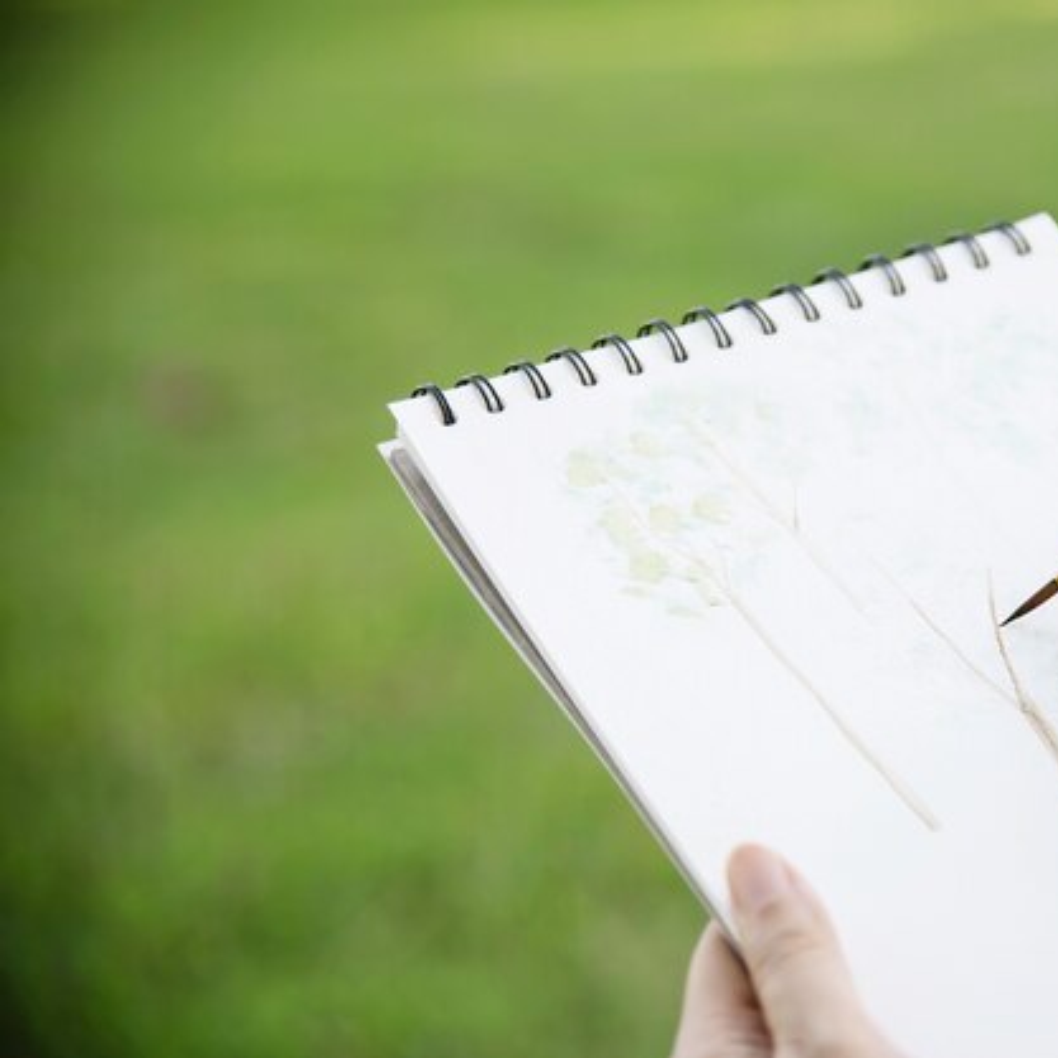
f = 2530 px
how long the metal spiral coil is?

190 millimetres.

